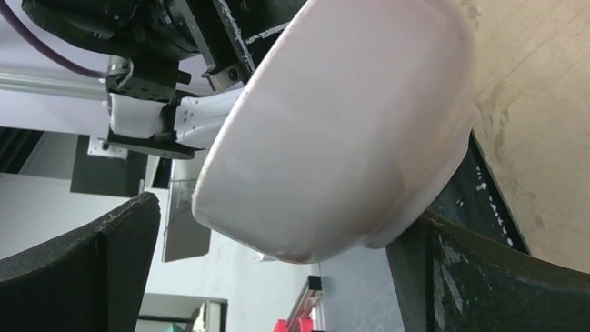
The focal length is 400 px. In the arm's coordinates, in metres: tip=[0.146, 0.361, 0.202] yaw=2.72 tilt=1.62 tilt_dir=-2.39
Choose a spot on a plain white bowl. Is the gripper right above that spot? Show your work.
Plain white bowl: pixel (345, 106)
Going straight down, the gripper lands: right of the picture
Error right in the picture ≈ 0.055 m (as if seen from straight overhead; perspective puts the point's pixel left of the landing spot)
Error up in the picture ≈ -0.042 m
Picture right, in the arm's axes = (cos(yaw), sin(yaw)) = (cos(2.72), sin(2.72)) = (-0.912, 0.409)
Picture up, in the arm's axes = (-sin(yaw), cos(yaw)) = (-0.409, -0.912)
Move = error right × picture right + error up × picture up = 0.055 × (-0.912, 0.409) + (-0.042) × (-0.409, -0.912) = (-0.033, 0.061) m
Goal = tip + move = (0.146, 0.361) + (-0.033, 0.061) = (0.113, 0.422) m
Length of the move = √((-0.033)² + 0.061²) = 0.069 m
Lined up (within 0.02 m)? 0.069 ≥ 0.02, so no
